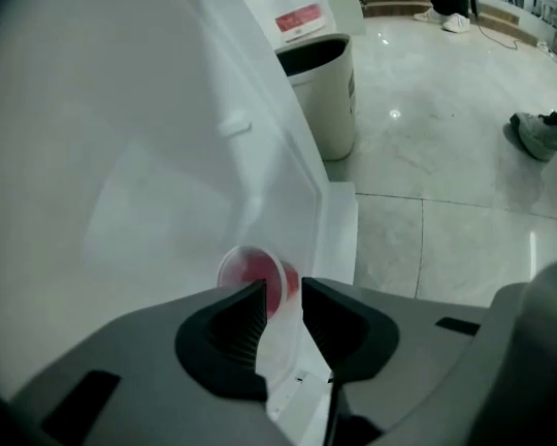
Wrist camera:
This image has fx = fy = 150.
So how far away from us is the white bin at pixel <323, 94> in this picture in centimeters?

Approximately 16.0 centimeters.

Which has more distance from the camera: the surface at <407, 183> or the surface at <375, 147>?

The surface at <375, 147> is further away.

Which is farther out, the surface at <309, 97> or the surface at <327, 150>?

The surface at <327, 150> lies farther out.

